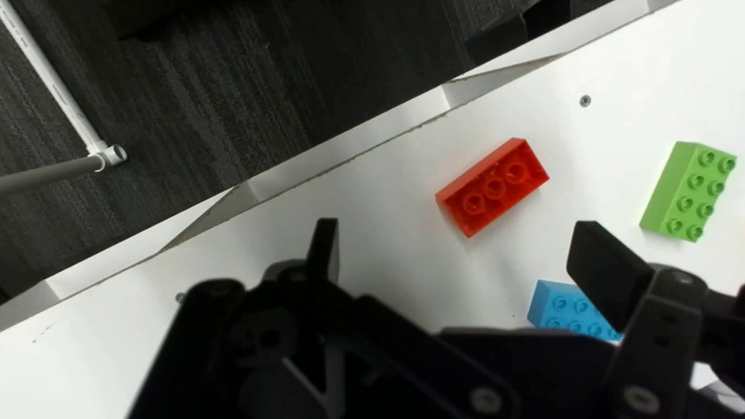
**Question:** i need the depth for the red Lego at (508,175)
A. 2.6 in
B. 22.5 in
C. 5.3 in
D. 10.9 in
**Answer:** D

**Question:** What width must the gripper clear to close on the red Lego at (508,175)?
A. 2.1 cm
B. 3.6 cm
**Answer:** B

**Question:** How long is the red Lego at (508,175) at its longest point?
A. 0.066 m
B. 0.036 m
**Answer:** A

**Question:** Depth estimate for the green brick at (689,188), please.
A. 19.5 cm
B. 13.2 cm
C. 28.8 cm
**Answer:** C

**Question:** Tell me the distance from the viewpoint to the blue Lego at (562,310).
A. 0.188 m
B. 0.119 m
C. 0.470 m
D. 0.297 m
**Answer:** D

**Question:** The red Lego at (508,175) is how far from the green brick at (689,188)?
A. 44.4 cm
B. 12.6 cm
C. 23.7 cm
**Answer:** B

